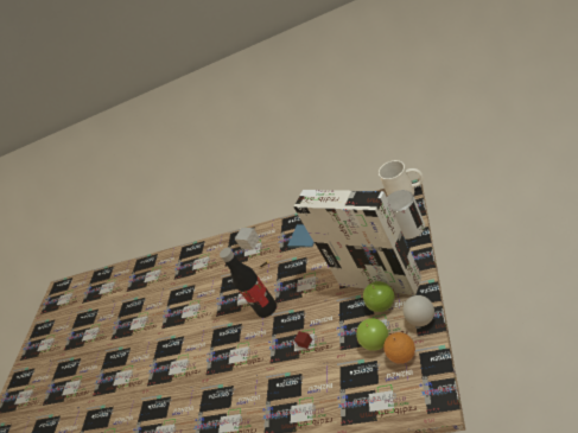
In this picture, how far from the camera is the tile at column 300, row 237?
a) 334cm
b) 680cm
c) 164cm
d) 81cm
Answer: c
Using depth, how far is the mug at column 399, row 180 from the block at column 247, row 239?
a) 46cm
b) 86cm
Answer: a
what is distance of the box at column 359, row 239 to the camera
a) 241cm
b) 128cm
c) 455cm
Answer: b
